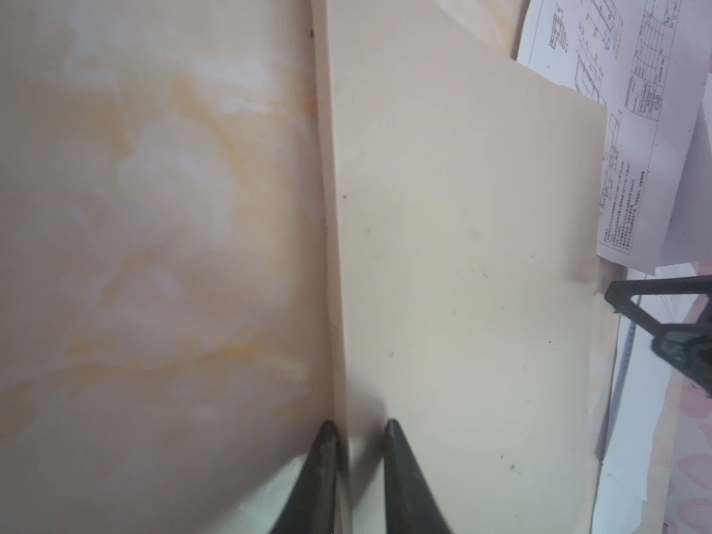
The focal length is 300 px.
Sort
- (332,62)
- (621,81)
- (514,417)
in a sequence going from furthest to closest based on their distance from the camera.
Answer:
(621,81), (514,417), (332,62)

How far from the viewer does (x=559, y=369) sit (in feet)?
0.60

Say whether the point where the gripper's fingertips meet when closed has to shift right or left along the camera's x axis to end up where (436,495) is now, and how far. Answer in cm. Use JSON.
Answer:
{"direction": "right", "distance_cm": 3.3}

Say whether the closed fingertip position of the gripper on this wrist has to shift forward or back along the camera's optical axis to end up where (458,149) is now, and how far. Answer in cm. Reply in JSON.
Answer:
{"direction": "forward", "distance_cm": 2.0}

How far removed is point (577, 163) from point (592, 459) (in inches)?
9.21

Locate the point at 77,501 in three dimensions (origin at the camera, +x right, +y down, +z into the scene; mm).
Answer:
(-60, 47, 65)

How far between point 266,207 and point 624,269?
30.1 centimetres

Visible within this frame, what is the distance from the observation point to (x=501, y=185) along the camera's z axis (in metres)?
0.13

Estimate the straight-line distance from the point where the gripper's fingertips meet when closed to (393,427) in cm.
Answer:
1.4

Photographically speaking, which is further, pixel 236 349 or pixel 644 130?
pixel 644 130

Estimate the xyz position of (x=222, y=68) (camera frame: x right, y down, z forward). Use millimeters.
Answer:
(-32, -45, 73)

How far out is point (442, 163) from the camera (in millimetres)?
110

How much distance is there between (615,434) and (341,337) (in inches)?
13.53

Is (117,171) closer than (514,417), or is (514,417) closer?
(117,171)

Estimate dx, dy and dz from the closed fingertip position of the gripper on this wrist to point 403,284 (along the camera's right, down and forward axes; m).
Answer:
(0.016, -0.045, 0.011)

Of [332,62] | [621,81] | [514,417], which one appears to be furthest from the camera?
[621,81]

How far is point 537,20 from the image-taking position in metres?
0.15

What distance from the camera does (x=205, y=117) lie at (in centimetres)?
7.2

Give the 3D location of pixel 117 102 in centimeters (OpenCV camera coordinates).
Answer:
(-5.0, -3.2, 6.3)

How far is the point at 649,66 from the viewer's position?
230 mm

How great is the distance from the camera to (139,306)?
0.07 m

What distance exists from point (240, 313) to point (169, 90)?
0.169 ft

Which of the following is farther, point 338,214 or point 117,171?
point 338,214

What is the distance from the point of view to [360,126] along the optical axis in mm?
91

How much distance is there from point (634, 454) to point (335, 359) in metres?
0.43

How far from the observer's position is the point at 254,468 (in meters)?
0.09

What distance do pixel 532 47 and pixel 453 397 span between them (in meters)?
0.16
